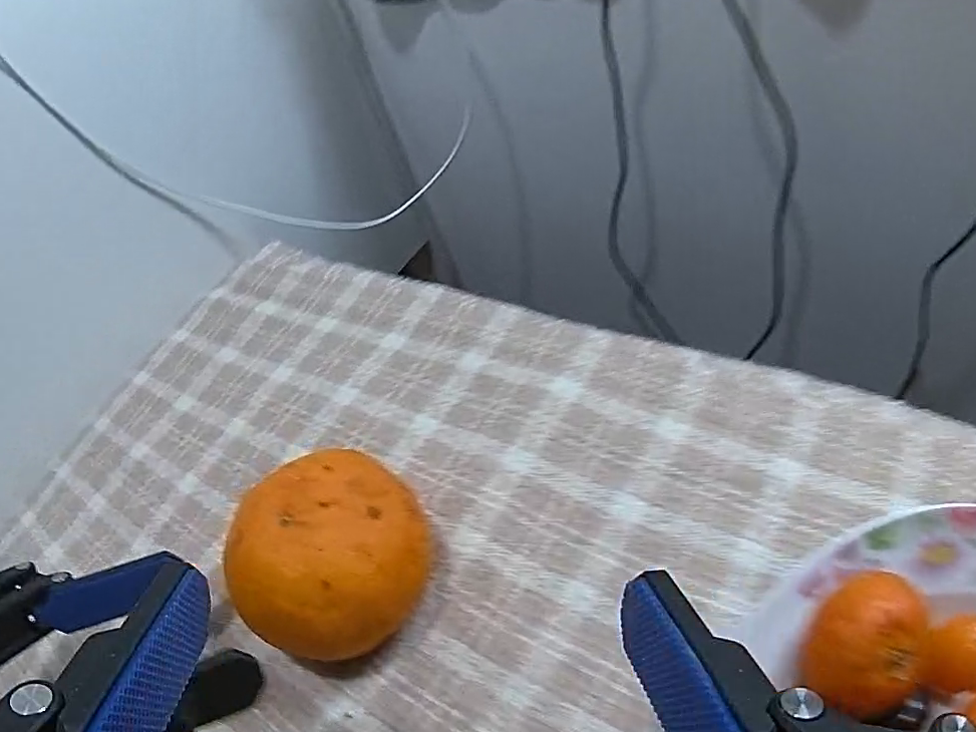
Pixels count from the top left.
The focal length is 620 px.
Operator: Suppose the image is mirrored across its vertical midline. Is the large orange at <331, 544> then right or left of centre?
Robot: right
Operator: To keep a napkin apart from the large orange at <331, 544>, which side of the photo, left or right, should it be placed on?
Robot: right
